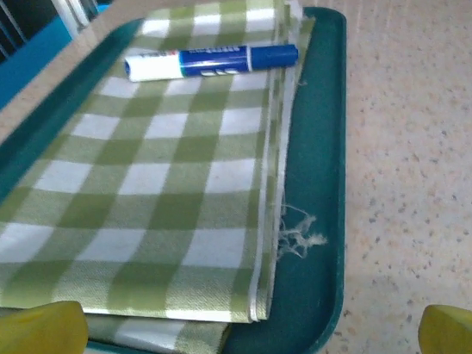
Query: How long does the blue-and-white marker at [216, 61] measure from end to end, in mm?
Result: Roughly 129 millimeters at its longest.
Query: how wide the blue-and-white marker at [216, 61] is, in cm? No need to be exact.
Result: Looks like 2 centimeters.
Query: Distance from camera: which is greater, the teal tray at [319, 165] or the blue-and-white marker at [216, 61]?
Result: The blue-and-white marker is more distant.
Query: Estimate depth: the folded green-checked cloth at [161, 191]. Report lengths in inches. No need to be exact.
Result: About 7 inches from the camera.
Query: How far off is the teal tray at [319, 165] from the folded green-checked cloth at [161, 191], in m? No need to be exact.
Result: Roughly 0.09 meters in a straight line.
